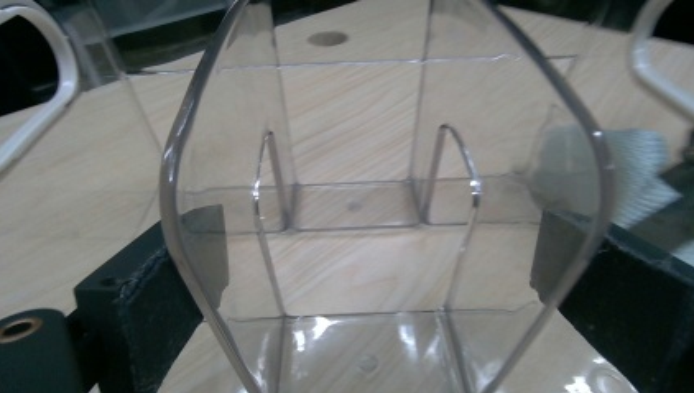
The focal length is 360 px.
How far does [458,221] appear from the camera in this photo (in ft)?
0.714

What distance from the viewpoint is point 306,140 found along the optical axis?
288 mm

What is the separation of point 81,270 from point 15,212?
86mm

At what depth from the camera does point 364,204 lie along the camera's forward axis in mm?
233

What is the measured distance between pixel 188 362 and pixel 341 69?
1.011 feet

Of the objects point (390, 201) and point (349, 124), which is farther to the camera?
point (349, 124)

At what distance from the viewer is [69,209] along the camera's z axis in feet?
0.785

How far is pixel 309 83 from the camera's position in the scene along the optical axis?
1.177 ft

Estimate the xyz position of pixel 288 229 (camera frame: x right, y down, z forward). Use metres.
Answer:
(-0.036, 0.020, 0.220)

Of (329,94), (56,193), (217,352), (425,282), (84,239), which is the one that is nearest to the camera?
(217,352)

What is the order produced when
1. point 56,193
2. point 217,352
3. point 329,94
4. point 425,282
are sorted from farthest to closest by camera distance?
1. point 329,94
2. point 56,193
3. point 425,282
4. point 217,352

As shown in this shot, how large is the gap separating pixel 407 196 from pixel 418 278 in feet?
0.206

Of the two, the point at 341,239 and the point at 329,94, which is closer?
the point at 341,239

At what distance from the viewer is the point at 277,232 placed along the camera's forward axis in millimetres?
218

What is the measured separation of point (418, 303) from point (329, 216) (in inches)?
3.08

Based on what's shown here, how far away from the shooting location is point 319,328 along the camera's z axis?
174 millimetres

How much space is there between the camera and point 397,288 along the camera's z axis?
0.188 meters

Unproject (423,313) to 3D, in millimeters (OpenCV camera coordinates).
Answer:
(38, 58, 177)

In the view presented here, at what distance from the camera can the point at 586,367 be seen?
15.6 centimetres

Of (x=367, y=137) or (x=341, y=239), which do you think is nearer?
(x=341, y=239)

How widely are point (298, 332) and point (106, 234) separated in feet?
0.468

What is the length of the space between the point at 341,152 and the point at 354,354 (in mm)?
155

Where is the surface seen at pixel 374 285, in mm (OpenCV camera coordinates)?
(14, 47, 190)
